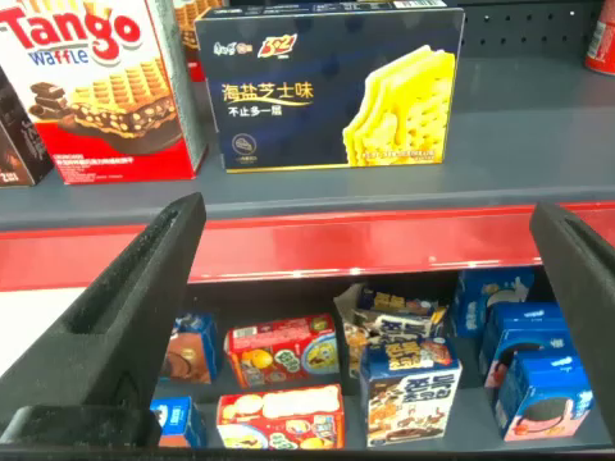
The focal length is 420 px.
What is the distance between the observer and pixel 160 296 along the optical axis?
0.100 meters

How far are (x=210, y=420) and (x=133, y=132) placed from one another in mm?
405

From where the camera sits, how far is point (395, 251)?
0.878ft

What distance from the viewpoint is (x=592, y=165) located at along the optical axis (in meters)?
0.292

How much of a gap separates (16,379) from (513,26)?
1.827 feet

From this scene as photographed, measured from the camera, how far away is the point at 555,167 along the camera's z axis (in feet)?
0.960

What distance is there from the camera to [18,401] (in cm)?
6.8

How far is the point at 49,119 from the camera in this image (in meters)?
0.278

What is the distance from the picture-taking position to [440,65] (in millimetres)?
255

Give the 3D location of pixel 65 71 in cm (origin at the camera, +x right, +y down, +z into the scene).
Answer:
(-14.3, -9.5, 26.1)

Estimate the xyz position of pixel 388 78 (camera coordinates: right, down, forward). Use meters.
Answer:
(0.051, -0.094, 0.260)

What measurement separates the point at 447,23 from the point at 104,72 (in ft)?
0.673

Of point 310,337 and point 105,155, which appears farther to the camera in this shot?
point 310,337

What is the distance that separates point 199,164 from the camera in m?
0.314

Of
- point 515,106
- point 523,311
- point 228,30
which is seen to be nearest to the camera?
point 228,30

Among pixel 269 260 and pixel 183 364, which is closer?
pixel 269 260

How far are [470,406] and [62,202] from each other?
53.1 centimetres

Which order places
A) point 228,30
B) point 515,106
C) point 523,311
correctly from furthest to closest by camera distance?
point 523,311 → point 515,106 → point 228,30

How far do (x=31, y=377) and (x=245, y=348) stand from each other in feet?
1.648

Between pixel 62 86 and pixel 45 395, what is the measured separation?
252 mm

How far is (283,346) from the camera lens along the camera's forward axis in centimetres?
55.5

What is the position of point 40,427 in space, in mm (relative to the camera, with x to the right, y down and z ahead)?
(-39, 29, 64)

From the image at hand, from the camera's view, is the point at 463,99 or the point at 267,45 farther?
the point at 463,99
